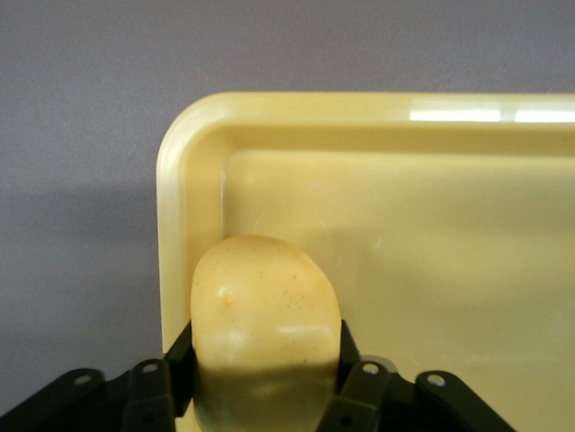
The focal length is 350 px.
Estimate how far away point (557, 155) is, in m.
0.18
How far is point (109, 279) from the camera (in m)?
0.22
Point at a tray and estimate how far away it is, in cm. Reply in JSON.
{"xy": [429, 202], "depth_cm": 18.8}
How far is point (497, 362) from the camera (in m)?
0.20
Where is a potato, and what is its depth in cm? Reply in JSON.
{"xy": [266, 319], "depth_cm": 11.5}
